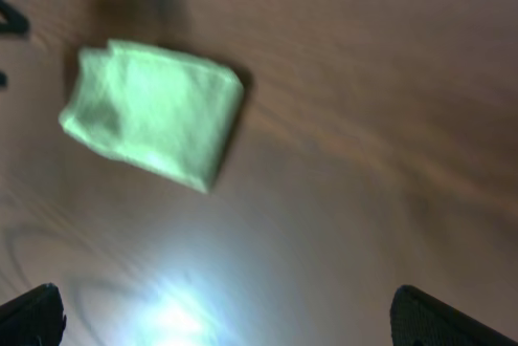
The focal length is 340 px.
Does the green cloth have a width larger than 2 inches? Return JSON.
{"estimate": true}

